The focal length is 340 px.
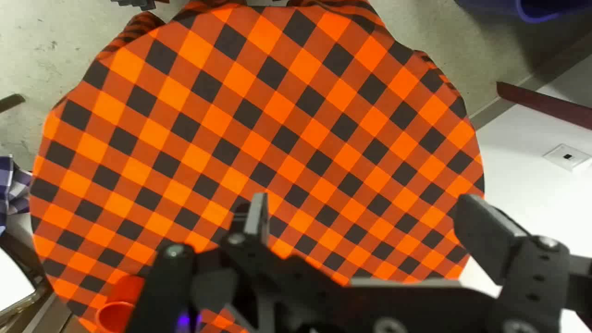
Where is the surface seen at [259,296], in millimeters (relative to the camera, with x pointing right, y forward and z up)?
(-11, 98, -37)

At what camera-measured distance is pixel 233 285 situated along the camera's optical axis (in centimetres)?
11.4

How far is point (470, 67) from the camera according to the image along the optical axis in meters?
1.390

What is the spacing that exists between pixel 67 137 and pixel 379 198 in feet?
1.857

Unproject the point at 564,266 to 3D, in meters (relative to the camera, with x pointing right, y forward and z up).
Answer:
(0.080, 0.101, -0.030)

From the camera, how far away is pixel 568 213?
2.959ft

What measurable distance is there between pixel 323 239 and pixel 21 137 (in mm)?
1217

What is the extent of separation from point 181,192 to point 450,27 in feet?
3.955

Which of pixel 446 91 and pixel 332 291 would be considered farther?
pixel 446 91

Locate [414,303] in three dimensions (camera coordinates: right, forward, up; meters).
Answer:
(0.031, 0.090, -0.036)

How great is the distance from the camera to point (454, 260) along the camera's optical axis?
2.522ft

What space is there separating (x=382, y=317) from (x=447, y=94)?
1.968ft

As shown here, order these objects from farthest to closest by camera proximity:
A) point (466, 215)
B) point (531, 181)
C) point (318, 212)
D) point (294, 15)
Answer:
point (531, 181), point (318, 212), point (294, 15), point (466, 215)

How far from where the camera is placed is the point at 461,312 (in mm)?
87

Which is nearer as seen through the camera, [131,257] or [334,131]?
[334,131]

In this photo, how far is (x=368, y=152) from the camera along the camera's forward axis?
629mm

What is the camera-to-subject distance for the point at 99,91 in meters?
0.534

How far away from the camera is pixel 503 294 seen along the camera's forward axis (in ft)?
0.280

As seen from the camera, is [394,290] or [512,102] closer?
[394,290]

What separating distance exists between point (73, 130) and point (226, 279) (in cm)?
56.9

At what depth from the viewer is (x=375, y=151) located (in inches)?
24.78

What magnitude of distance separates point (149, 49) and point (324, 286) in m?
0.529

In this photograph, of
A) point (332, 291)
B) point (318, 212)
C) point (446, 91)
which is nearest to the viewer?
point (332, 291)
